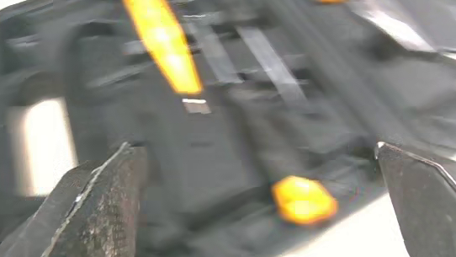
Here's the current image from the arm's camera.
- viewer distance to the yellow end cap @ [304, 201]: 0.156 metres
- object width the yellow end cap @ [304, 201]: 0.025 metres
